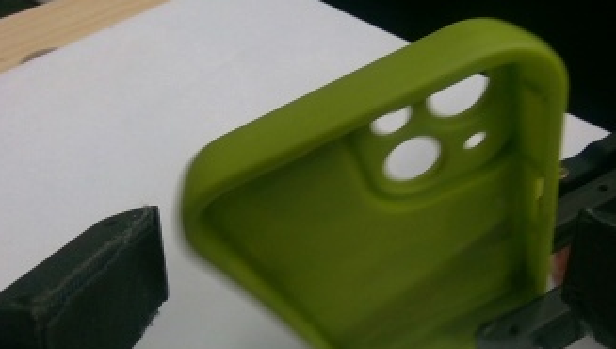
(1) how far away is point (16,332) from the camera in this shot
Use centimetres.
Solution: Depth: 5.6 centimetres.
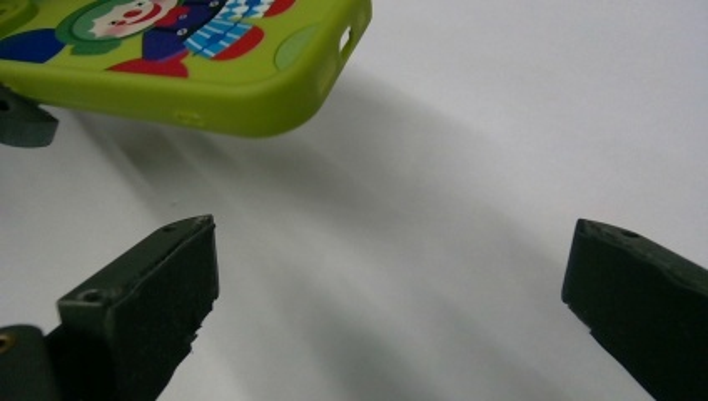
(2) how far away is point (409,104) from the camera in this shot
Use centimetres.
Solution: Depth: 19.0 centimetres.
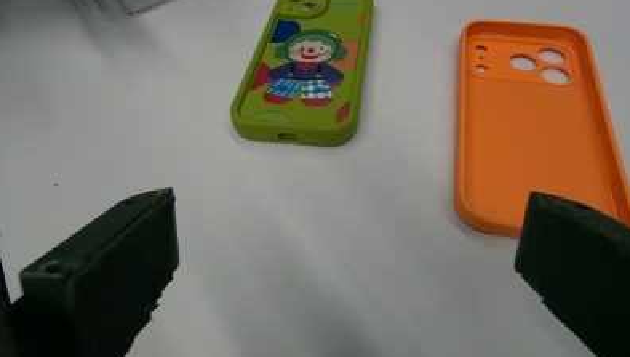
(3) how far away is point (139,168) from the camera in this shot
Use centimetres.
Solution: Depth: 20.3 centimetres.
